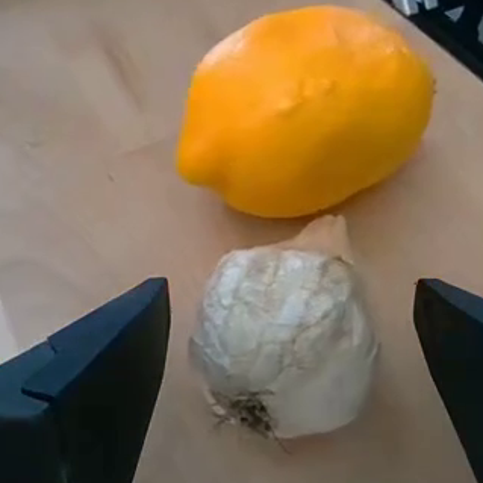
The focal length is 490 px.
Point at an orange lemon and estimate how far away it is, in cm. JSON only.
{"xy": [305, 106], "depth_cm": 11.5}
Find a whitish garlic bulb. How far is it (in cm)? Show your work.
Pixel: (285, 342)
Opposite edges: (257, 248), (307, 435)
Size in pixels = sqrt((307 - 257)^2 + (435 - 248)^2) = 194 px
Physical size ≈ 3.7 cm
Depth = focal length * physical size / size in pixels = 490 * 3.7 / 194 = 9.3 cm
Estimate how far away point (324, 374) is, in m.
0.089
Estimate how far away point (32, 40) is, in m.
0.186
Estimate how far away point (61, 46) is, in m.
0.184
